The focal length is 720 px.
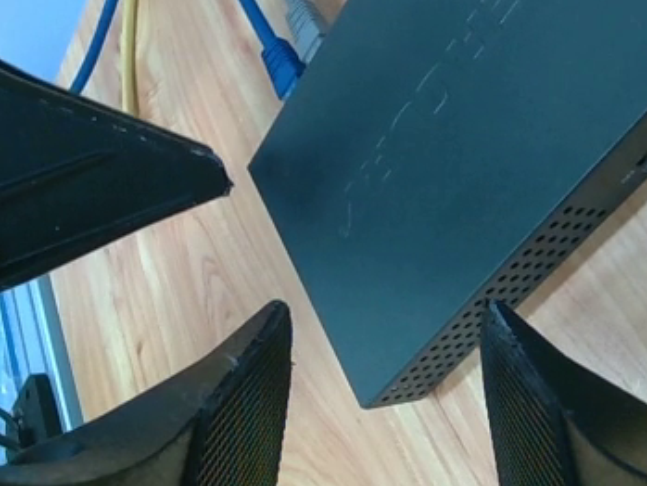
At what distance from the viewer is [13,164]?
20.4 centimetres

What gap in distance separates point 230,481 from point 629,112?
106 mm

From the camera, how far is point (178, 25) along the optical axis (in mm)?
359

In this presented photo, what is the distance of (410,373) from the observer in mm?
198

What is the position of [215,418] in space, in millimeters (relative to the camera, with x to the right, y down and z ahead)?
(-13, 21, 88)

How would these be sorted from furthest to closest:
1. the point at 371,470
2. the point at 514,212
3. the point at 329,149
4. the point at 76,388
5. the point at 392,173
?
the point at 76,388 → the point at 371,470 → the point at 329,149 → the point at 392,173 → the point at 514,212

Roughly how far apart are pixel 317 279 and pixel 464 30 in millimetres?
88

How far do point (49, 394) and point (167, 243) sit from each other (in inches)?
6.95

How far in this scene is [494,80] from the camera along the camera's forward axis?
0.560 feet

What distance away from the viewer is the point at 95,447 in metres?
0.08

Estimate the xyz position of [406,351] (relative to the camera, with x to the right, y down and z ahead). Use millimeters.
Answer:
(23, 29, 194)

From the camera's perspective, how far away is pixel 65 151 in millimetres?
209

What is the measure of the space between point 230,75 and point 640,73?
0.690 ft

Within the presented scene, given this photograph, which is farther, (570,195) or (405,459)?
(405,459)

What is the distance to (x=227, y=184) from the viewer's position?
0.754ft

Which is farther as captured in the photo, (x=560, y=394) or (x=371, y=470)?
(x=371, y=470)

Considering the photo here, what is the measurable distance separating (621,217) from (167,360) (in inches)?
9.71

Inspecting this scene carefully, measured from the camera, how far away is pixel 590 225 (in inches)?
6.74

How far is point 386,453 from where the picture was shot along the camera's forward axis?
0.769 feet

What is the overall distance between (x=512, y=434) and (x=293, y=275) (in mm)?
173

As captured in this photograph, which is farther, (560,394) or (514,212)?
(514,212)

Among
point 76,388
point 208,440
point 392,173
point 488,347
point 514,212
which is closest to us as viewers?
point 208,440

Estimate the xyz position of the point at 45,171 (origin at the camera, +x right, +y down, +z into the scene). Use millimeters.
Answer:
(-77, -20, 208)
